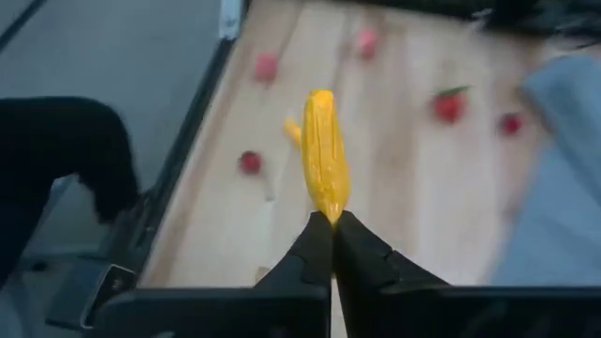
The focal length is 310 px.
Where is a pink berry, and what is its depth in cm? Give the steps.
Pixel: (266, 66)
Edge pixels: (266, 53), (266, 81)
Size in the image = 81 − 53 = 28 px
True size ≈ 3.2 cm
Depth = focal length × true size / size in the image = 310 × 3.2 / 28 = 35.4 cm
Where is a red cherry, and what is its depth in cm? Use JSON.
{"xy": [249, 161], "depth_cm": 29.7}
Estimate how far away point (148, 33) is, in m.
1.57
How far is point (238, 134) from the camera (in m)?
0.33
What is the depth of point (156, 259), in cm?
26.6
